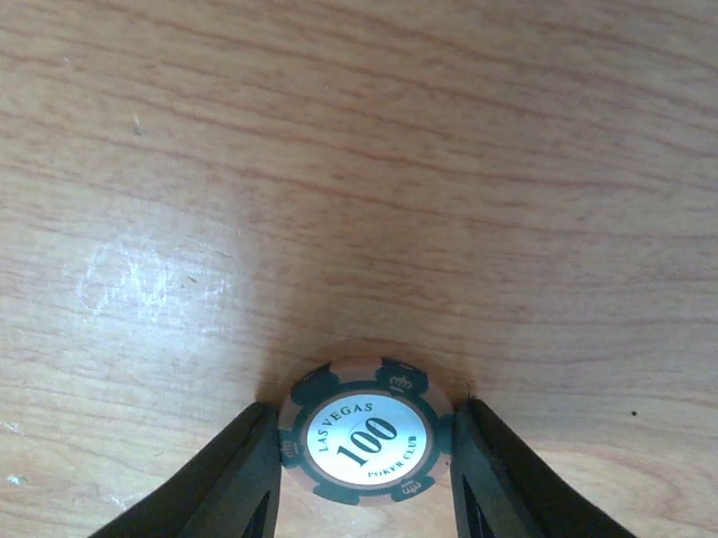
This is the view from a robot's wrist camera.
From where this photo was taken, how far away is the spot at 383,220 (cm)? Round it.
8 cm
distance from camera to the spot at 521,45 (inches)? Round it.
3 in
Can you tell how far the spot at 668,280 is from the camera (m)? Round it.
0.08 m
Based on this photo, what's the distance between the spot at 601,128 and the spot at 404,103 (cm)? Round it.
3 cm
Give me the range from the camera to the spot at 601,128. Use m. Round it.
0.07 m
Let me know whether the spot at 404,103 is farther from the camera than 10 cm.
no
